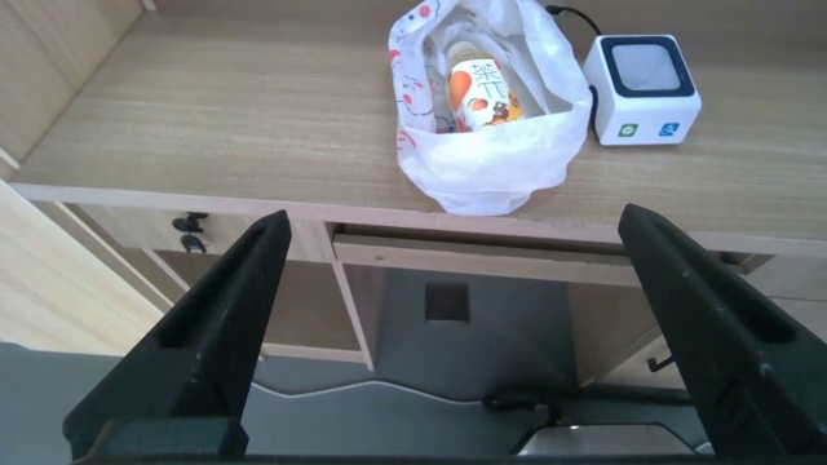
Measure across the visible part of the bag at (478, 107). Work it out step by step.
Actual span ≈ 17.5 cm
Edges: (397, 107), (591, 107)
Span in the image = 591 - 397 = 194 px
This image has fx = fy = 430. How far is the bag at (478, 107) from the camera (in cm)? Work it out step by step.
Distance = focal length × actual span / span in the image = 430 × 17.5 / 194 = 38.8 cm
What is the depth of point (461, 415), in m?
0.99
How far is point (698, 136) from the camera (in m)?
0.49
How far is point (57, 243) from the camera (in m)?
0.55
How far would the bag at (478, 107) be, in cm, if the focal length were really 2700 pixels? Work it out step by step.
Distance = focal length × actual span / span in the image = 2700 × 17.5 / 194 = 243.6 cm
